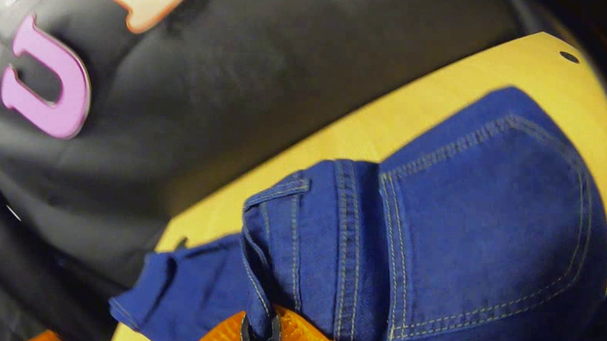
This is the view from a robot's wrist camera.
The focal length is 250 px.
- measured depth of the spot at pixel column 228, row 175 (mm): 434
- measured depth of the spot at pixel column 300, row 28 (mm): 292
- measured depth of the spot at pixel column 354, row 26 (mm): 283
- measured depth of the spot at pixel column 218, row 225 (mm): 356
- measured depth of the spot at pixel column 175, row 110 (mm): 353
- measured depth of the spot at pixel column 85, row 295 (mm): 388
